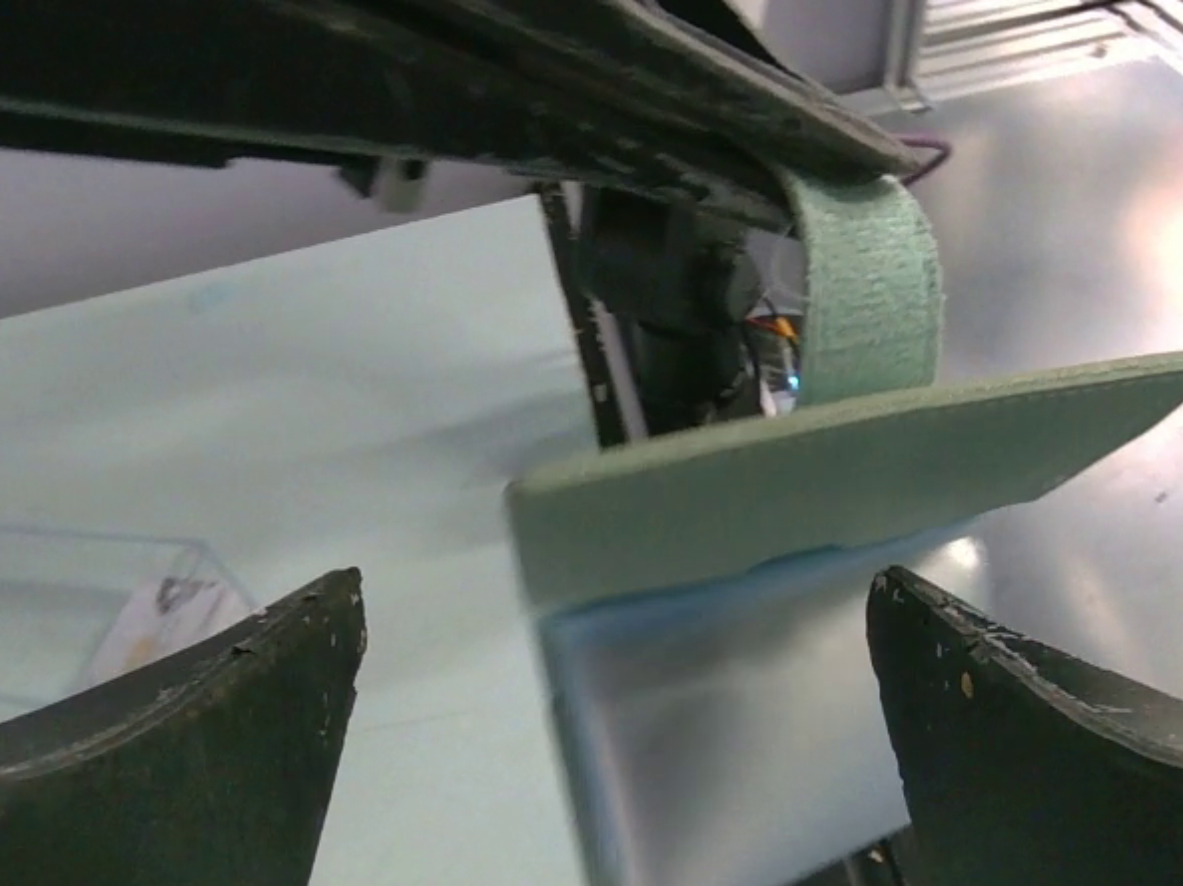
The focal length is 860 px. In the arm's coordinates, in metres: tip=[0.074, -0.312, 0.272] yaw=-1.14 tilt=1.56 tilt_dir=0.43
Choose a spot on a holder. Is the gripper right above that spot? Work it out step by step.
Holder: at (848, 469)
Spot straight below the gripper: (613, 590)
Gap right in the picture: about 0.039 m
Gap up in the picture: about 0.004 m
Picture right, in the arm's axes = (cos(yaw), sin(yaw)) = (cos(-1.14), sin(-1.14)) = (0.418, -0.909)
Picture up, in the arm's axes = (-sin(yaw), cos(yaw)) = (0.909, 0.418)
Move = gap right * picture right + gap up * picture up = 0.039 * (0.418, -0.909) + 0.004 * (0.909, 0.418) = (0.020, -0.034) m
New position = tip + move = (0.074, -0.312) + (0.020, -0.034) = (0.094, -0.346) m
Length of the move = sqrt(0.020^2 + (-0.034)^2) = 0.039 m
Lined up (within 0.02 m)? 0.039 >= 0.02, so no
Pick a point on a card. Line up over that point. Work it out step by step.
Card: at (749, 779)
Spot straight below the gripper: (613, 590)
Gap right in the picture: about 0.019 m
Gap up in the picture: about -0.015 m
Picture right, in the arm's axes = (cos(yaw), sin(yaw)) = (cos(-1.14), sin(-1.14)) = (0.418, -0.909)
Picture up, in the arm's axes = (-sin(yaw), cos(yaw)) = (0.909, 0.418)
Move = gap right * picture right + gap up * picture up = 0.019 * (0.418, -0.909) + (-0.015) * (0.909, 0.418) = (-0.006, -0.024) m
New position = tip + move = (0.074, -0.312) + (-0.006, -0.024) = (0.068, -0.336) m
Length of the move = sqrt((-0.006)^2 + (-0.024)^2) = 0.025 m
Lined up to begin with (within 0.02 m)? 0.025 >= 0.02, so no
